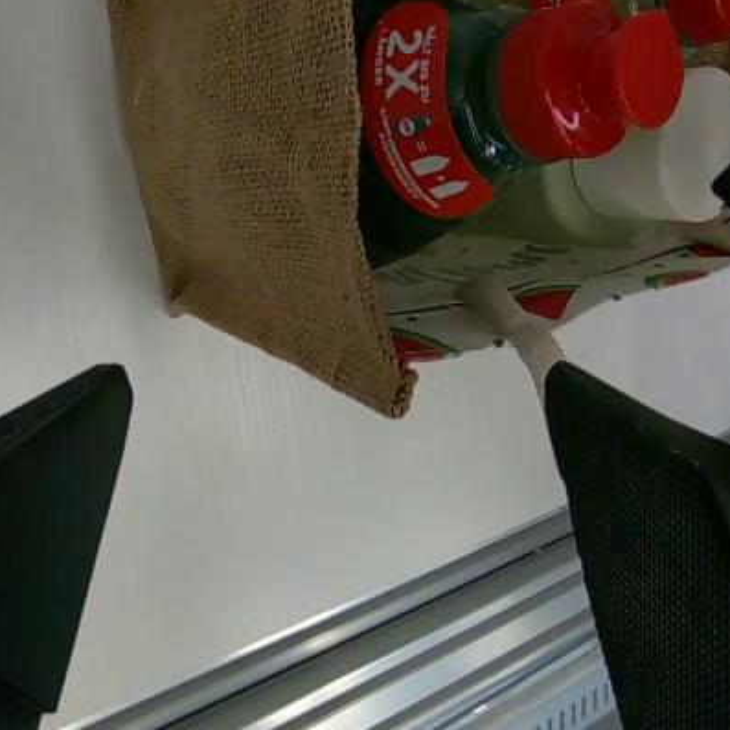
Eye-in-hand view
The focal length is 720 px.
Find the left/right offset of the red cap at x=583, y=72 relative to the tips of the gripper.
5 centimeters to the right
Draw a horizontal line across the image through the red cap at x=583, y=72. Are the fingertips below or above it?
below
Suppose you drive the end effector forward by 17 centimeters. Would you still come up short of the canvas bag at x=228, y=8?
no
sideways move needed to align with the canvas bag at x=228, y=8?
3 centimeters to the left
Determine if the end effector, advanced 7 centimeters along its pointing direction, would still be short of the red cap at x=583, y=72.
no
